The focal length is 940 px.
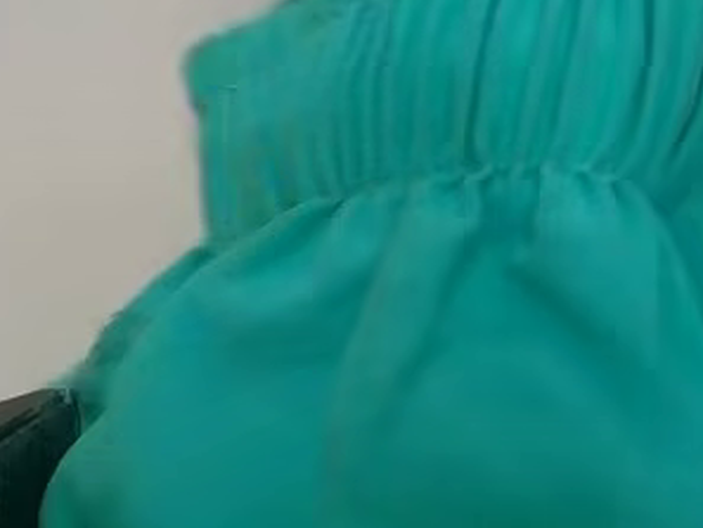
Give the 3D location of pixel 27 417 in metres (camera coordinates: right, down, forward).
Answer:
(-0.031, 0.015, 0.087)

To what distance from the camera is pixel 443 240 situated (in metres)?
0.080

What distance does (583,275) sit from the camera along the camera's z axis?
7.9 cm

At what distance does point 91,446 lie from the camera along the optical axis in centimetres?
8.3

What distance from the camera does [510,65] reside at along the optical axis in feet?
0.296

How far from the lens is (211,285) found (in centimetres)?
8.9

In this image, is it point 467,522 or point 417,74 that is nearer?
point 467,522

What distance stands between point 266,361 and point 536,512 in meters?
0.027

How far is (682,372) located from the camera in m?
0.076

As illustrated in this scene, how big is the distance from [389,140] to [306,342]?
0.073 ft

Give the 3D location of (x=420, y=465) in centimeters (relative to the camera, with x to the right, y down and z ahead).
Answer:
(0.5, 1.6, 7.3)

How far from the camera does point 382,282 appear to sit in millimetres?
81

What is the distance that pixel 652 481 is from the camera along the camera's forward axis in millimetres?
71

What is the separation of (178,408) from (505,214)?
33 mm

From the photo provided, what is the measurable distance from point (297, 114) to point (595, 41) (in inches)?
1.20

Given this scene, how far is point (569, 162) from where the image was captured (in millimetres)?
91

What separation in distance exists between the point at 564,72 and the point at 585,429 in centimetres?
3.6

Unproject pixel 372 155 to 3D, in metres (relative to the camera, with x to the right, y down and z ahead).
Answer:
(0.002, -0.011, 0.096)
